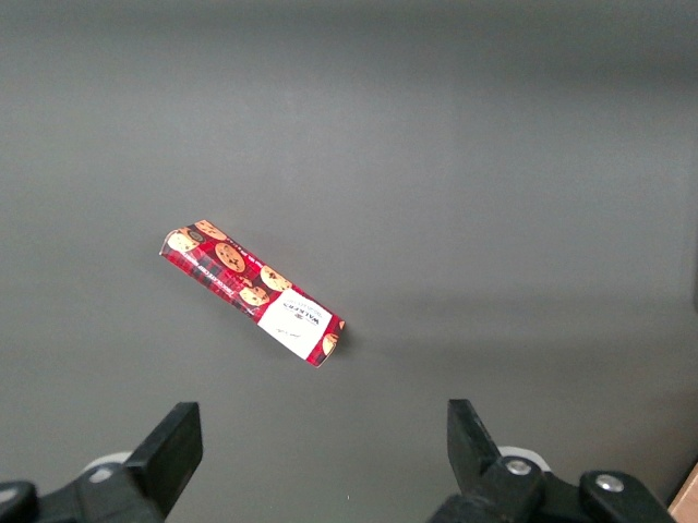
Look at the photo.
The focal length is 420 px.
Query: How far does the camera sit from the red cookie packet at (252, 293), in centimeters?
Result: approximately 49.8 centimeters
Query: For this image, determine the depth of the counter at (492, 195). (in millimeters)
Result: approximately 538 millimeters
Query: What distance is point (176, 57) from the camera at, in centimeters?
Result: approximately 51.1 centimeters
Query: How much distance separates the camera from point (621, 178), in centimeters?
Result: approximately 53.6 centimeters
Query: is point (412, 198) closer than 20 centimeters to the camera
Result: no
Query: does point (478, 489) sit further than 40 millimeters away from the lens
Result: yes
